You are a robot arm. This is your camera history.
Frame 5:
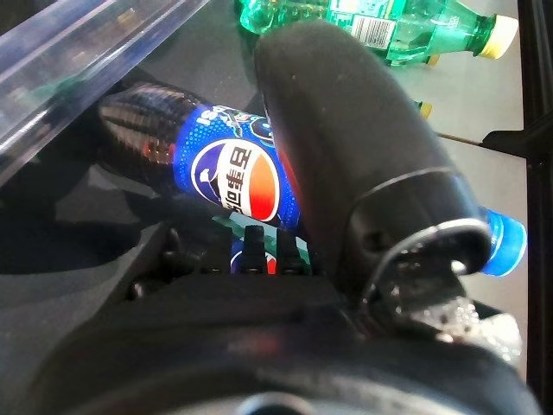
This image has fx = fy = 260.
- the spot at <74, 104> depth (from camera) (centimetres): 14.8
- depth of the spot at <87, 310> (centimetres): 20.3
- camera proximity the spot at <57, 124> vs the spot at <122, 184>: spot at <57, 124>
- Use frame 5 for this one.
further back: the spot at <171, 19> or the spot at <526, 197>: spot at <526, 197>
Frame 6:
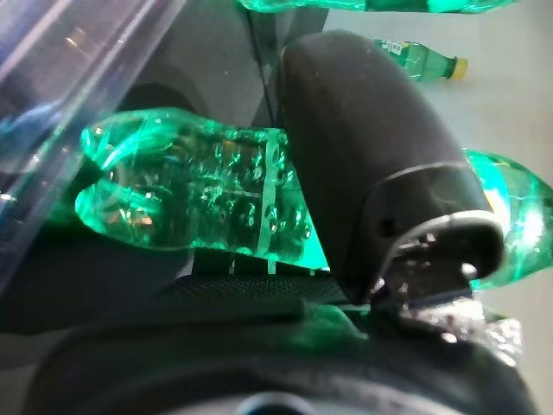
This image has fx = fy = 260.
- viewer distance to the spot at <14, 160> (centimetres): 8.7
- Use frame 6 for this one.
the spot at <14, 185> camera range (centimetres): 8.8
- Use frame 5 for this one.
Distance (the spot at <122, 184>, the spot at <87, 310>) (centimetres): 10.3
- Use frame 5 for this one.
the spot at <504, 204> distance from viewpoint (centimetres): 34.8
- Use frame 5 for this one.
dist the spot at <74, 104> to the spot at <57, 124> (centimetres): 1.5
